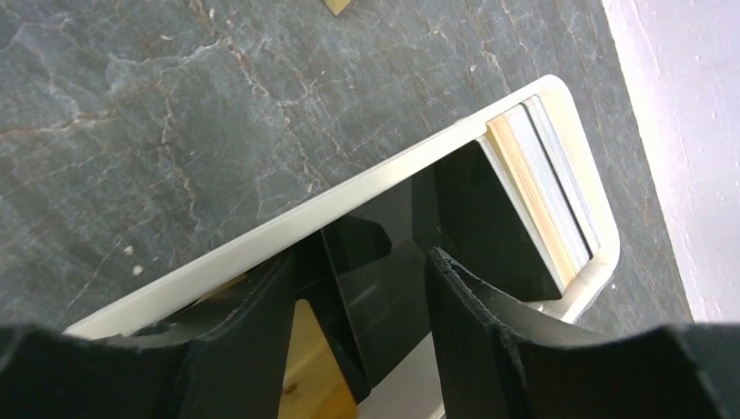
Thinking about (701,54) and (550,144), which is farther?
(701,54)

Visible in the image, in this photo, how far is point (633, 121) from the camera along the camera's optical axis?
0.359 m

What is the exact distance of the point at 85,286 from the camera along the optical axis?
0.123 metres

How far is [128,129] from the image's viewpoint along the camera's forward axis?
0.441 feet

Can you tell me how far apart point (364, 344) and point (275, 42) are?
5.30 inches

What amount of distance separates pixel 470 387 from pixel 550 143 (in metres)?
0.129

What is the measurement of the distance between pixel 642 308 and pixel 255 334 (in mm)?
358

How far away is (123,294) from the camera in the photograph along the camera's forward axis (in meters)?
0.129

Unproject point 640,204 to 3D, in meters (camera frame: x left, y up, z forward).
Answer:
(-0.242, 0.005, 0.352)

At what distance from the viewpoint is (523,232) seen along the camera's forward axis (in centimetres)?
16.2

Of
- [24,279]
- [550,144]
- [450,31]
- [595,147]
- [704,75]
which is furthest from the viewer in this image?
[704,75]

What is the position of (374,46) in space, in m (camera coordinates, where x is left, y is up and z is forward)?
(-0.002, 0.082, 0.198)

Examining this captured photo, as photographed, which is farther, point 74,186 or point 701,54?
point 701,54

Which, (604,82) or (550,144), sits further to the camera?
(604,82)

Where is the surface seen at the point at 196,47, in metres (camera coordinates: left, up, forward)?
(0.067, 0.062, 0.150)

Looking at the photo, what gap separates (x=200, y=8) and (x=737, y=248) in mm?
475

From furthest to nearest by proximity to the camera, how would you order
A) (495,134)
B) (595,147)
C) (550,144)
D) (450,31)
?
1. (595,147)
2. (450,31)
3. (550,144)
4. (495,134)

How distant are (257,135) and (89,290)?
3.15 inches

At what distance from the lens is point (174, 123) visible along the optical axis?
5.62 inches

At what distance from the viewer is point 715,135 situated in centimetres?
34.8

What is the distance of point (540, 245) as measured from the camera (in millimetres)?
165

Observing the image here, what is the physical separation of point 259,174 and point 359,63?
0.254ft

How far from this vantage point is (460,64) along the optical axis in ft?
0.769
